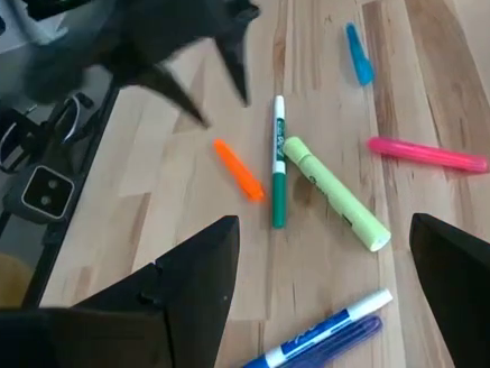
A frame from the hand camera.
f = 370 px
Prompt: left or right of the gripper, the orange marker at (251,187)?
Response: left

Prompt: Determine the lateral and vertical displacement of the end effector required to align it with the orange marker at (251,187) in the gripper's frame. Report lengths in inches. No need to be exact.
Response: 2 left and 3 down

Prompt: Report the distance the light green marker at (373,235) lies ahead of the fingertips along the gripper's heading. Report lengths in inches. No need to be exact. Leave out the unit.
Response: 5

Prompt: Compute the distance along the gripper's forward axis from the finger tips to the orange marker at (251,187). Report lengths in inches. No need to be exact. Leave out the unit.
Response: 8

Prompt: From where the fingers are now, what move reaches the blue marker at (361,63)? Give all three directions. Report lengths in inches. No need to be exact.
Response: 2 right, 1 up and 10 forward

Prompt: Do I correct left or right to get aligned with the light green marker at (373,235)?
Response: right

